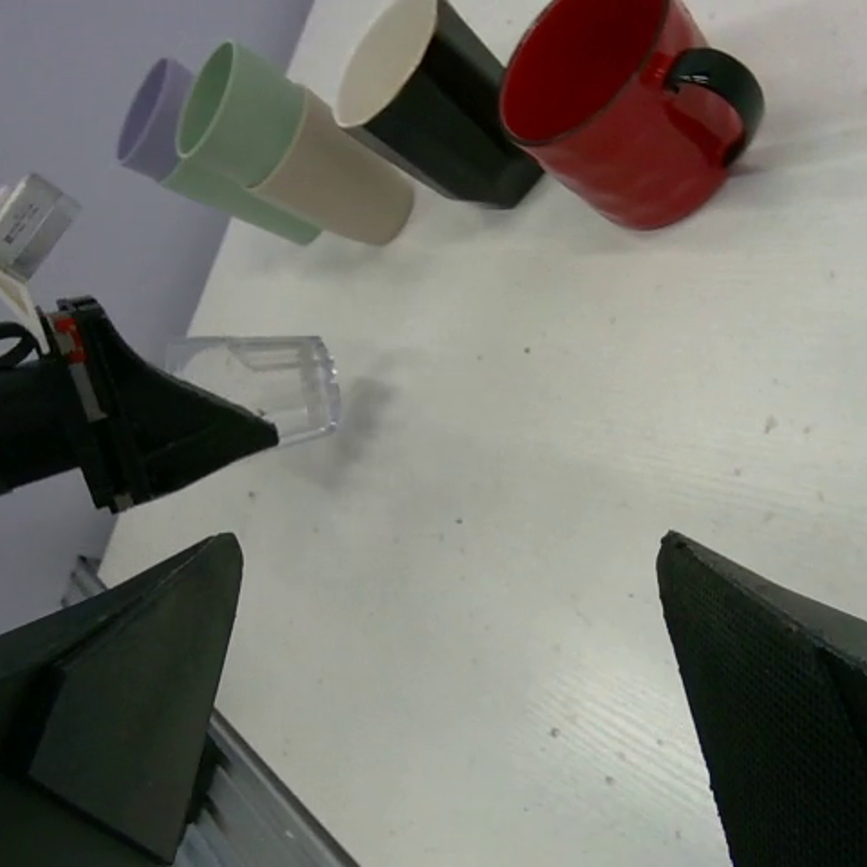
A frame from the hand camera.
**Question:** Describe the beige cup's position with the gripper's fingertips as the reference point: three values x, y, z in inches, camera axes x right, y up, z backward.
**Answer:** (-3.1, 7.5, -12.5)

